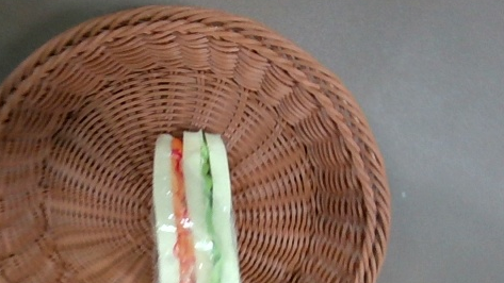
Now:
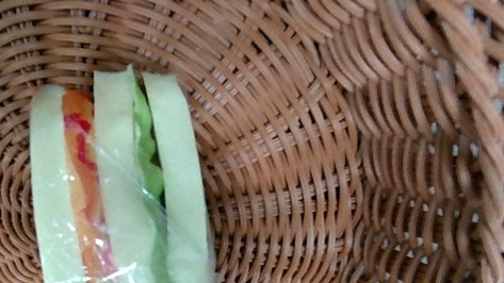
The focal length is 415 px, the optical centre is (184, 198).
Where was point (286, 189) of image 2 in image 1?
[274, 180]
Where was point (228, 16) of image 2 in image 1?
[230, 102]
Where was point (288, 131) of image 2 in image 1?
[269, 150]
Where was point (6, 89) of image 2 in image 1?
[123, 153]
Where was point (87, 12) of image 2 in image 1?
[163, 109]
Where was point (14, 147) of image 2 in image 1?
[127, 183]
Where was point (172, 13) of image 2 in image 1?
[204, 104]
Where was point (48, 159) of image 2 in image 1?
[166, 175]
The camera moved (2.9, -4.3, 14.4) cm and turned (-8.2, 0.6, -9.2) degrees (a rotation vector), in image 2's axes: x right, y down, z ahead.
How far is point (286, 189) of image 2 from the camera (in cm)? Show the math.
In image 1: (274, 180)
Lens distortion: small
Without the rotation = (274, 180) rotated by (8.2, -0.6, 9.2) degrees = (277, 135)
Disparity in y = 135 - 189 = -54 px
Pixels from centre = 135 - 198 = -63 px
Depth = (focal length × move down - pixels from centre × move ahead) / disparity = (415 × (-4.3) - (-63) × 14.4) / (-54) = (-1784.5 - (-907.2)) / (-54) = -877.3 / (-54) = 16.2 cm
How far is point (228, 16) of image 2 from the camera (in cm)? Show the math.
In image 1: (230, 102)
Lens distortion: small
Without the rotation = (230, 102) rotated by (8.2, -0.6, 9.2) degrees = (248, 46)
Disparity in y = 46 - 16 = 30 px
Pixels from centre = 46 - 198 = -152 px
Depth = (focal length × move down - pixels from centre × move ahead) / disparity = (415 × (-4.3) - (-152) × 14.4) / 30 = (-1784.5 - (-2188.8)) / 30 = 404.3 / 30 = 13.5 cm
